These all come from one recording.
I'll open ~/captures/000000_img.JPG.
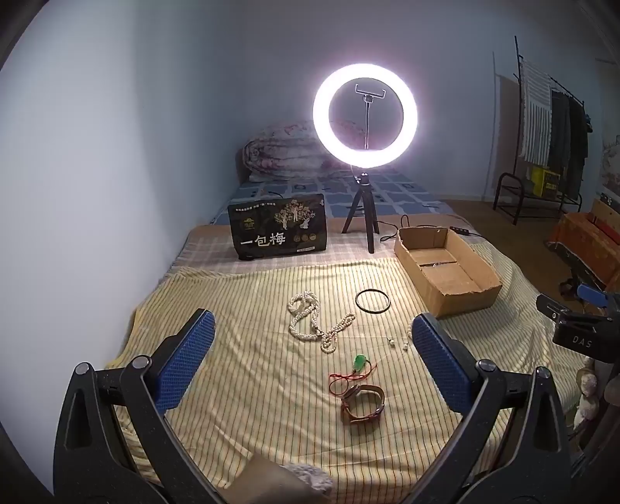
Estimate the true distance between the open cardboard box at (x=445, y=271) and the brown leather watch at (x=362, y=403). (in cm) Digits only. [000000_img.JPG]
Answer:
37.5
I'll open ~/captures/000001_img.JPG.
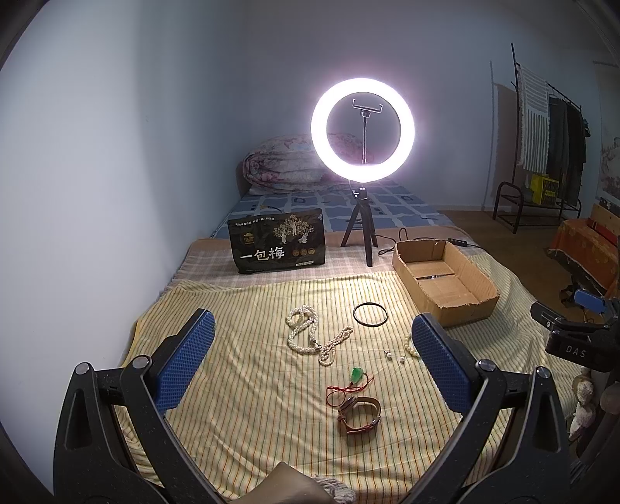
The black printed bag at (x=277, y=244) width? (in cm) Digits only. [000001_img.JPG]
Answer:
14.4
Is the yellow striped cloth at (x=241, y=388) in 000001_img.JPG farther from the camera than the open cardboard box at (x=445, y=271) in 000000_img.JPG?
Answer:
No.
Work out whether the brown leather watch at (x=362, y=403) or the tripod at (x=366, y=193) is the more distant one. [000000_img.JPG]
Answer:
tripod
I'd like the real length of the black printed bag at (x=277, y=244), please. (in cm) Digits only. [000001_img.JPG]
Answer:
23.6
